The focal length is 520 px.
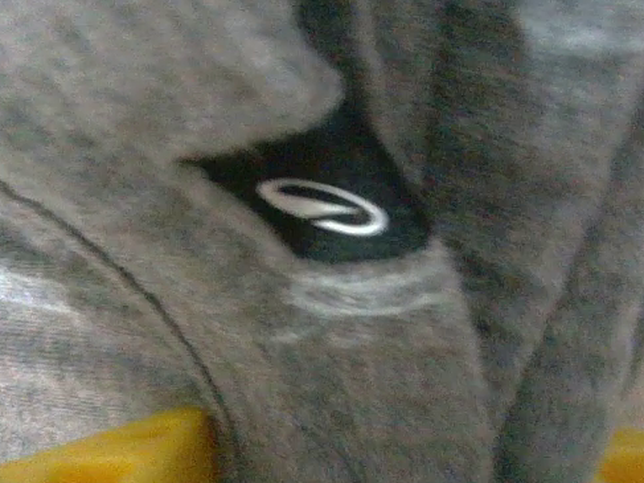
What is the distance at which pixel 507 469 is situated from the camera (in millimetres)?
71

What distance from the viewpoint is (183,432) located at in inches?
3.17

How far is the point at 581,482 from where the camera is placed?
0.062 meters

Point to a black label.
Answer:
(323, 204)

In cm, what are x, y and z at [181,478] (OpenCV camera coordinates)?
(-2.1, 3.5, 7.7)

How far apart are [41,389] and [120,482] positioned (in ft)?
0.113

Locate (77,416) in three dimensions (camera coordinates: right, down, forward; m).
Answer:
(-0.043, 0.030, 0.093)

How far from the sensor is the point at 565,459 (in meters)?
0.065

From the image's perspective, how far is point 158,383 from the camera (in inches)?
3.52

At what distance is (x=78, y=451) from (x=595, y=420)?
0.229ft

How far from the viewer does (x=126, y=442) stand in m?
0.077

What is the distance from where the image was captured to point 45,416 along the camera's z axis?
3.69 inches

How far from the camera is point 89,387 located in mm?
91
